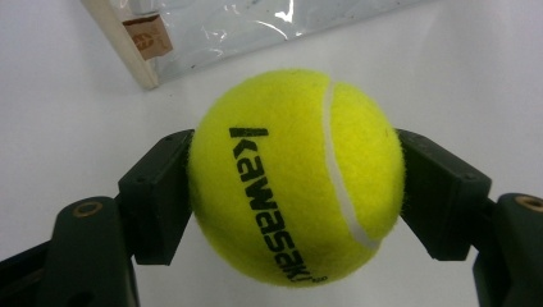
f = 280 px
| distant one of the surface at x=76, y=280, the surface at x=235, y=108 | surface at x=235, y=108 |
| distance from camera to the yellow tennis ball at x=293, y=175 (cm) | 6.8 |
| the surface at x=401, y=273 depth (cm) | 17.5 |
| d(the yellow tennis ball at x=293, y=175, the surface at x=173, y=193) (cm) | 3.7 |
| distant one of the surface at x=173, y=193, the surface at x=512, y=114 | surface at x=512, y=114 |
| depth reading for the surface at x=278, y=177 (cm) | 6.9 |
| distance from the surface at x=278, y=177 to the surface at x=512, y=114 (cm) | 19.4 |
